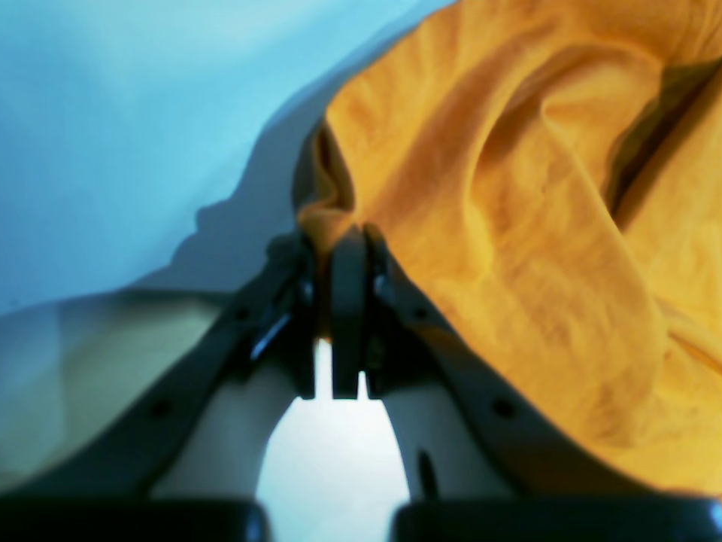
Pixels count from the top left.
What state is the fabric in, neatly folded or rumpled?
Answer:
Rumpled, with loose folds
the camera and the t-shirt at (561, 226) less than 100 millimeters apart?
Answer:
No.
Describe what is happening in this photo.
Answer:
A dark gripper reaches in from the bottom and pinches the edge of a piece of orange-yellow fabric. The fabric lies in loose folds across the right side of the view. Behind it is a pale surface that looks blue at the upper left and white near the bottom, with a shadow beside the fabric.
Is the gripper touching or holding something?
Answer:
Yes, its finger tips are closed on the edge of some fabric.
